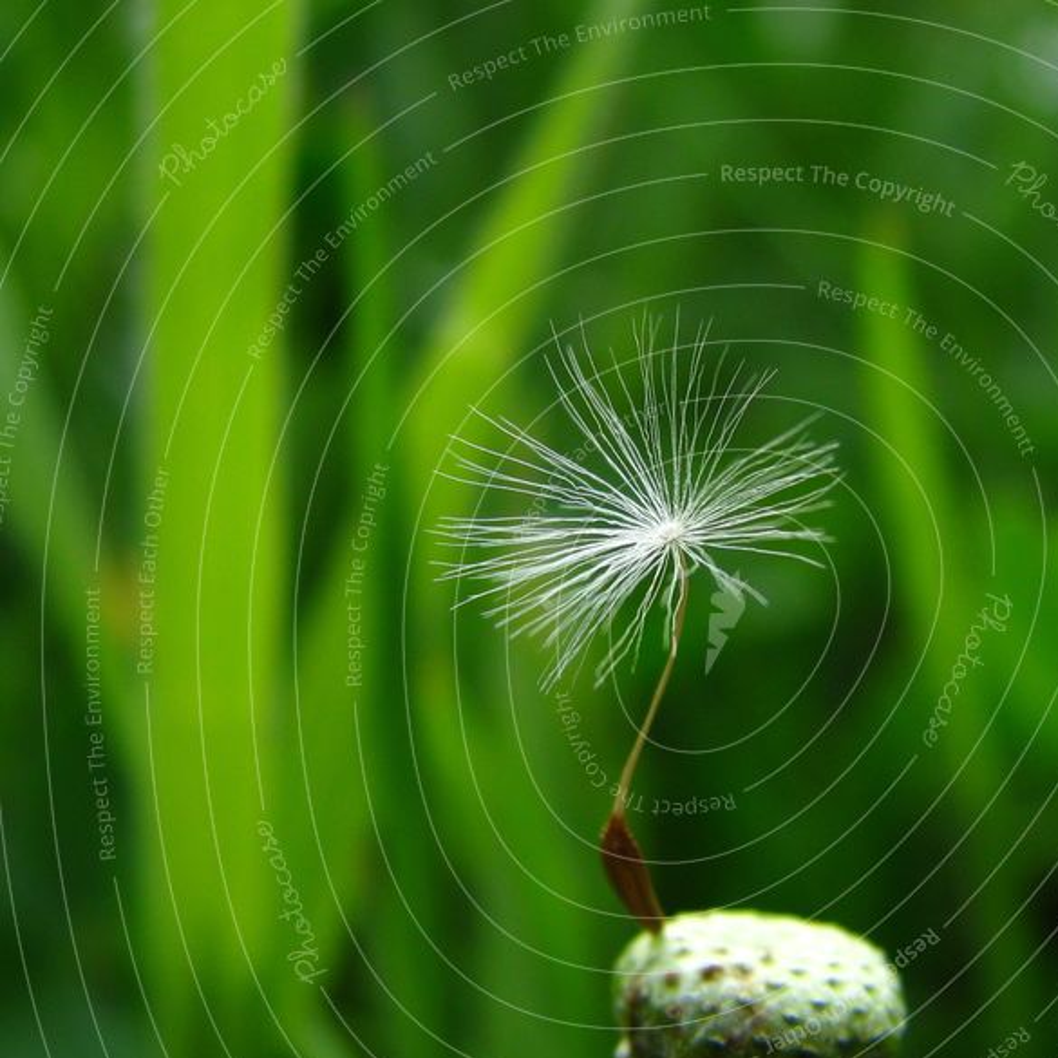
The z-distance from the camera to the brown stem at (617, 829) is 2 inches.
